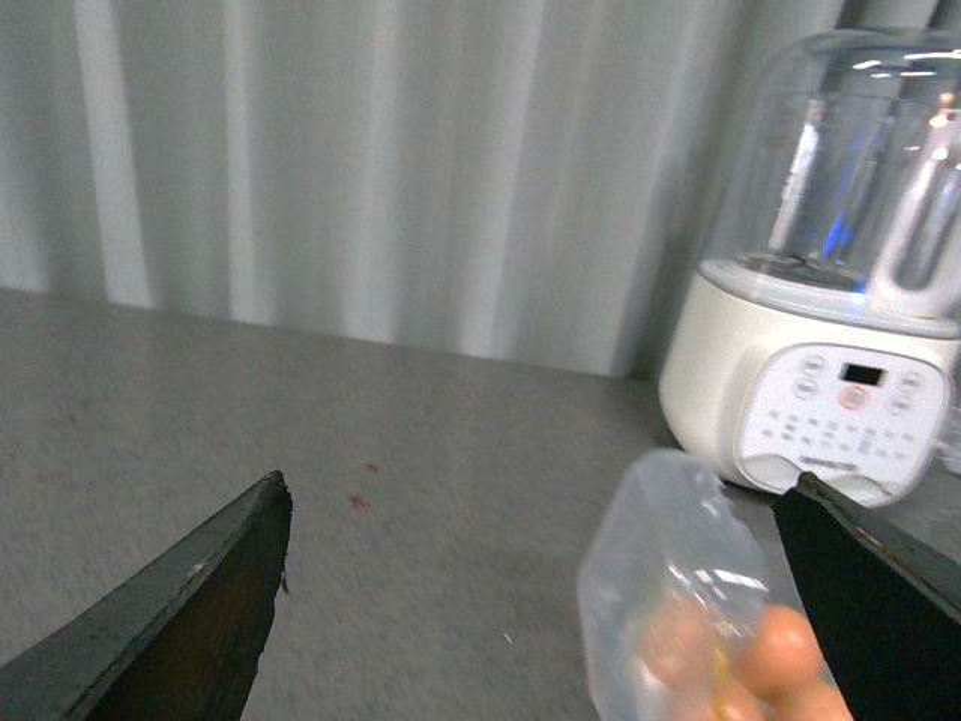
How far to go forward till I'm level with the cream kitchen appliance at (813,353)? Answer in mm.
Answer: Estimated 313mm.
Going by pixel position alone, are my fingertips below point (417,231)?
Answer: Yes.
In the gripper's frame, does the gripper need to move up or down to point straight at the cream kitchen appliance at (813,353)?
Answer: Move down.
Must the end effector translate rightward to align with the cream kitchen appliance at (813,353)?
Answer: Yes.
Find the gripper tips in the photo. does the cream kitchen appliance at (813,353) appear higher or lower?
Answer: In the photo, the cream kitchen appliance at (813,353) appears higher than the gripper tips.
